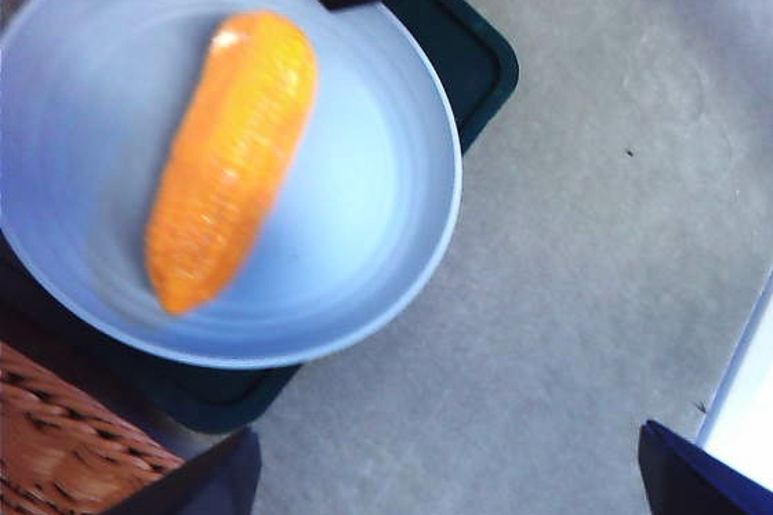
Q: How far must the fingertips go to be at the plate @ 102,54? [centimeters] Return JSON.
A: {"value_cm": 27.7}
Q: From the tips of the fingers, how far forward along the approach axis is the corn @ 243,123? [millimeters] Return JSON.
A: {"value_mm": 162}
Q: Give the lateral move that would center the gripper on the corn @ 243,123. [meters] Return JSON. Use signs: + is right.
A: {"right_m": -0.087}
